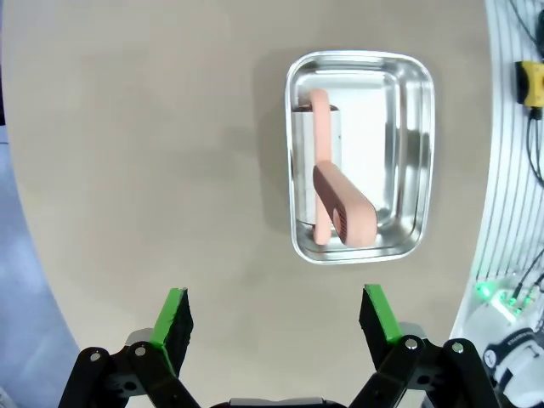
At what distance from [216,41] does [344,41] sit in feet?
0.405

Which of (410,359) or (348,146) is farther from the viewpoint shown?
(348,146)

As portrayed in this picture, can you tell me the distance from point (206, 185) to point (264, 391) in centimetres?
33.4

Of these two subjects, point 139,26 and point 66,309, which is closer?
point 139,26

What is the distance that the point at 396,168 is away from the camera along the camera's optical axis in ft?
0.989

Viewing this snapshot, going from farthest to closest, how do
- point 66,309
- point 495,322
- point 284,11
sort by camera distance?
point 495,322, point 66,309, point 284,11

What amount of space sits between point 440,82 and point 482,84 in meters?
0.060

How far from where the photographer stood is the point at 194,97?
0.923 ft

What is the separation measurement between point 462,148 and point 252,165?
0.236 meters

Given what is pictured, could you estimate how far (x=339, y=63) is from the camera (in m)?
0.242

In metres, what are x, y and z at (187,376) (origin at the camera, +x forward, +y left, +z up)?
(0.415, 0.128, -0.257)

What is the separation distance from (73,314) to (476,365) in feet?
1.591

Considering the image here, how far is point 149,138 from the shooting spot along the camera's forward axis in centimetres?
29.4

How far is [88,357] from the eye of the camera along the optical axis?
8.4cm

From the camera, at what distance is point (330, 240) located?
0.967ft

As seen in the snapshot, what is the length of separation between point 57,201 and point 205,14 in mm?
276

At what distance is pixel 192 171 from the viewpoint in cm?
30.7

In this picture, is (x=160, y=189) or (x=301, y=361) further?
(x=301, y=361)

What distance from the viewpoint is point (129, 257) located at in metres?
0.342

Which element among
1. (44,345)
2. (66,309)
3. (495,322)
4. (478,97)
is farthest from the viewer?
(44,345)

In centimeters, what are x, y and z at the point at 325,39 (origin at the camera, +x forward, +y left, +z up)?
(26.2, -5.3, 16.2)

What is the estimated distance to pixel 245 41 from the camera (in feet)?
0.864

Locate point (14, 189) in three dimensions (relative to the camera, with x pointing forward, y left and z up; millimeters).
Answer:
(1213, 1343, 103)
